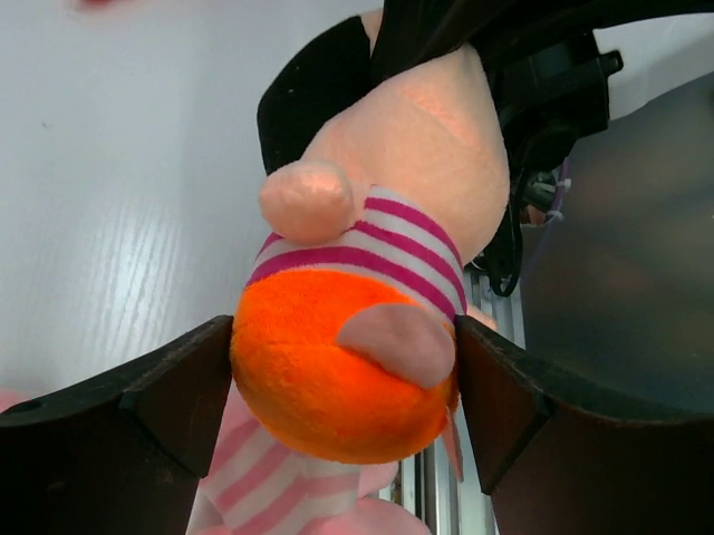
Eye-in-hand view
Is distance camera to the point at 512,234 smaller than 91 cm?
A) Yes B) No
A) Yes
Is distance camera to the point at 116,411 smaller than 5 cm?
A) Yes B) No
B) No
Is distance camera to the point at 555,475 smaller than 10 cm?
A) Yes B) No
A) Yes
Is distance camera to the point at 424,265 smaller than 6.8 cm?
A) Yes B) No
B) No
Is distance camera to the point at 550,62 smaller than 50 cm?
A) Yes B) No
A) Yes
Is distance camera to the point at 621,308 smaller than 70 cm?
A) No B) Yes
B) Yes
